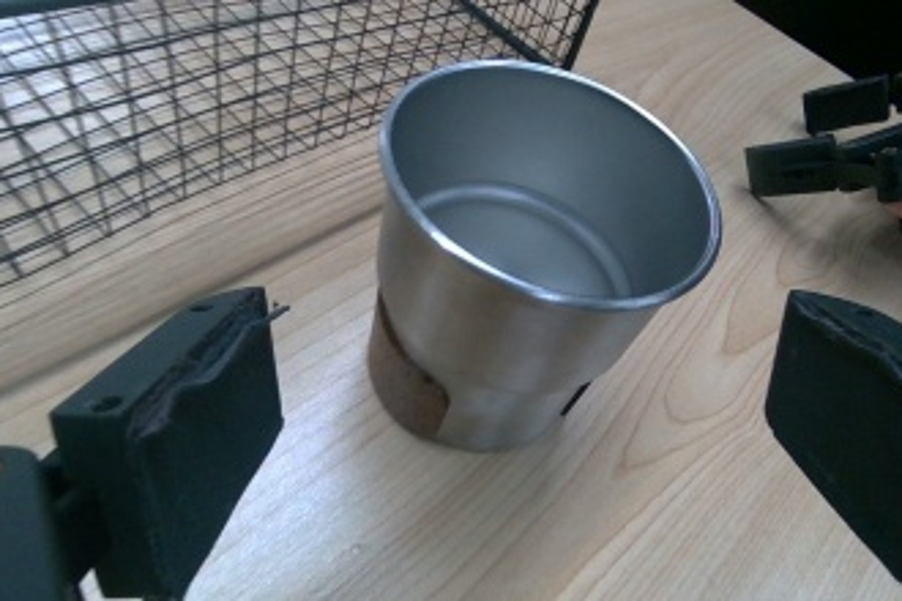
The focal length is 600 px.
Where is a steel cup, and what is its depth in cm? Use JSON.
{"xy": [542, 247], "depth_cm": 18.6}
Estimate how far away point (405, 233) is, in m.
0.116
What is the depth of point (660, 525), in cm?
18.0
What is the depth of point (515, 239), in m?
0.186
